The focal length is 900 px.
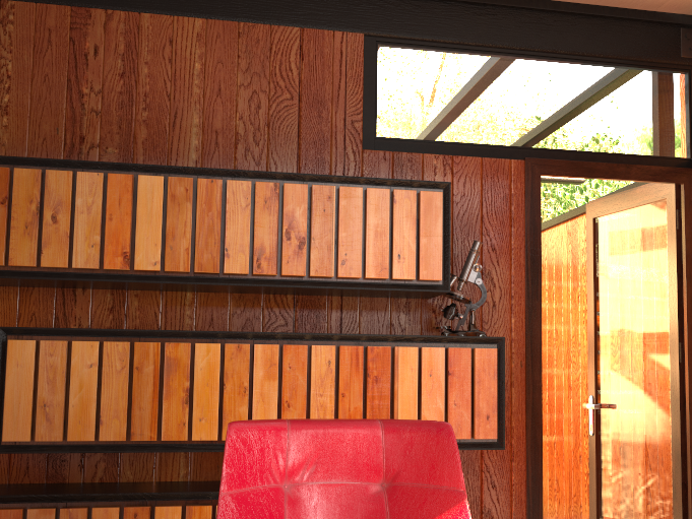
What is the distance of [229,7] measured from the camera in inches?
135

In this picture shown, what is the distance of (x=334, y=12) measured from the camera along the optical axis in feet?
11.4

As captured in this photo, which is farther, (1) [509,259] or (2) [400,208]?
(1) [509,259]

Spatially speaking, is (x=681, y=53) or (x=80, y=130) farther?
(x=681, y=53)

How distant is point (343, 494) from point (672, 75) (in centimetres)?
243

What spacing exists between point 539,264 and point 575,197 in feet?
28.5

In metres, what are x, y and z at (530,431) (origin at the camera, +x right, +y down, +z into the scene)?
(0.71, 0.66, 3.39)

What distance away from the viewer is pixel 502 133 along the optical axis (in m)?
3.56

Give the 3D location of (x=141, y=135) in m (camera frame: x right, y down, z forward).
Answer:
(-0.73, -0.45, 3.31)

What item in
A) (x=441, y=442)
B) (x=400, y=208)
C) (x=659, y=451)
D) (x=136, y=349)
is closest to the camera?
(x=441, y=442)

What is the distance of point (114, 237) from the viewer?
294cm

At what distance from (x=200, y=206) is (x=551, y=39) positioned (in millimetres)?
1610

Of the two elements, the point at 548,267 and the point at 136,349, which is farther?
the point at 548,267

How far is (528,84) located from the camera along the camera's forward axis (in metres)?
3.60

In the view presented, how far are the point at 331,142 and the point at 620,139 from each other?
1195 mm

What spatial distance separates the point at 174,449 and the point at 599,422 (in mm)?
2108

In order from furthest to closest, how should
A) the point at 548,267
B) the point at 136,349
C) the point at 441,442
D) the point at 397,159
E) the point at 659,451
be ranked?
1. the point at 548,267
2. the point at 659,451
3. the point at 397,159
4. the point at 136,349
5. the point at 441,442

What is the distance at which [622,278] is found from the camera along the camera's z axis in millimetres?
4008

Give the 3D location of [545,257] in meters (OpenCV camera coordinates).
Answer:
(1.18, -0.01, 5.28)

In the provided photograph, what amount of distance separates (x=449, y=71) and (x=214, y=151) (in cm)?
98

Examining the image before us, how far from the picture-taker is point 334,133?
11.2 feet

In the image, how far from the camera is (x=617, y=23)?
3664 mm

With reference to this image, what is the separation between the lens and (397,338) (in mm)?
3065
